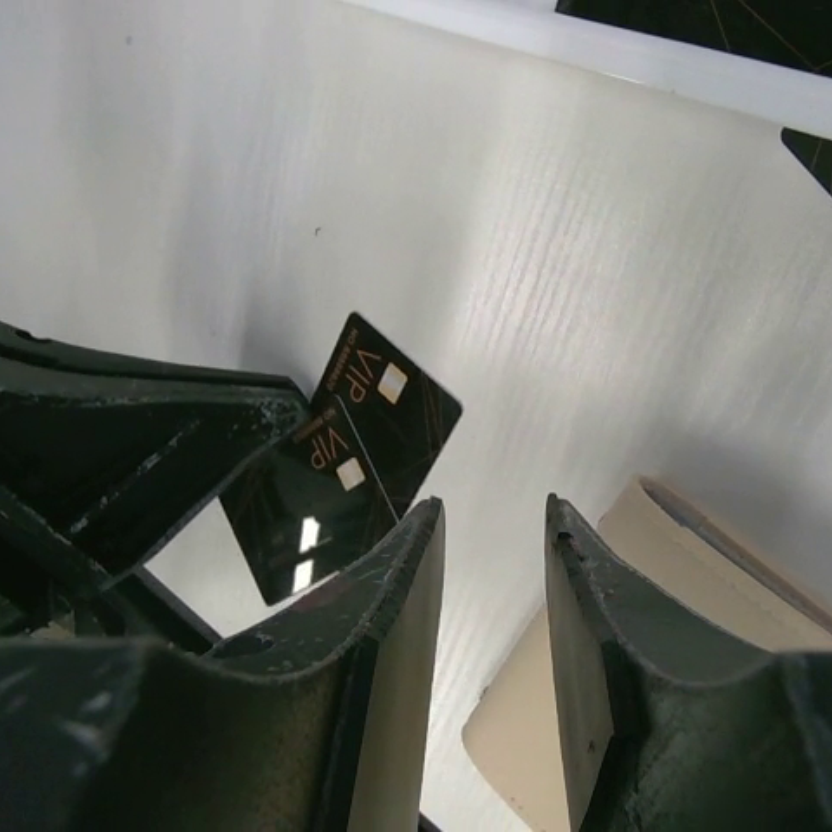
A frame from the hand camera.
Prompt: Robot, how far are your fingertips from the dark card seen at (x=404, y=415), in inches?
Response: About 3.0 in straight-line.

